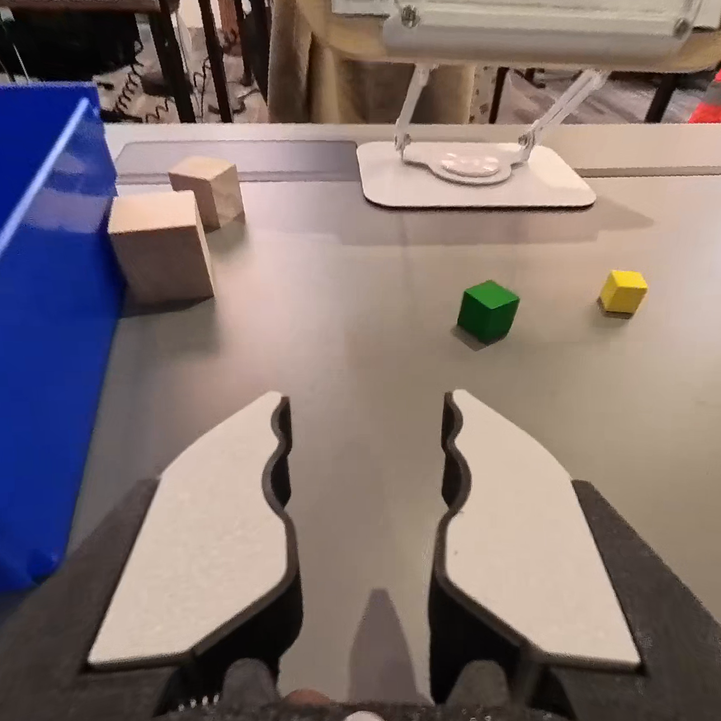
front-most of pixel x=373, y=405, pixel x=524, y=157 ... Pixel x=373, y=405.
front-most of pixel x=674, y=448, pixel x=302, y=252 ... Pixel x=674, y=448.
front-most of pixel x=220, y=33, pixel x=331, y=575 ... Pixel x=331, y=575.
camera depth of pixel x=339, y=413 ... 24.2 centimeters.
